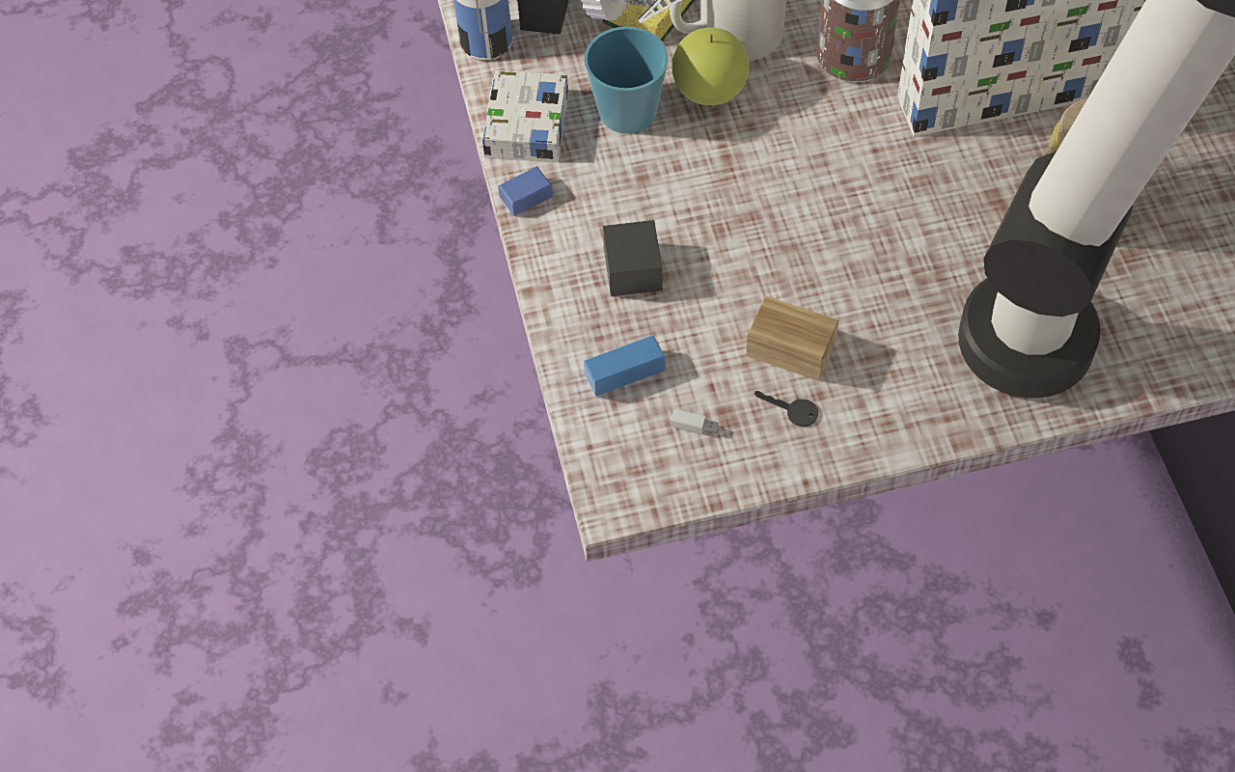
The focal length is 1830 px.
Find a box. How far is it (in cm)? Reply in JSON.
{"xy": [525, 116], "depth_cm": 174.6}
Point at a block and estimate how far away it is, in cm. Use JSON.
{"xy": [791, 338], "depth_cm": 159.8}
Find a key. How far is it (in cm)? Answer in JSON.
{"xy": [794, 409], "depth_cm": 159.8}
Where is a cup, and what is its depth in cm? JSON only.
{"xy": [626, 68], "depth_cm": 177.3}
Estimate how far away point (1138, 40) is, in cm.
125.5
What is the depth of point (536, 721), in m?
2.31
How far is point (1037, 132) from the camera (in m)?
1.76
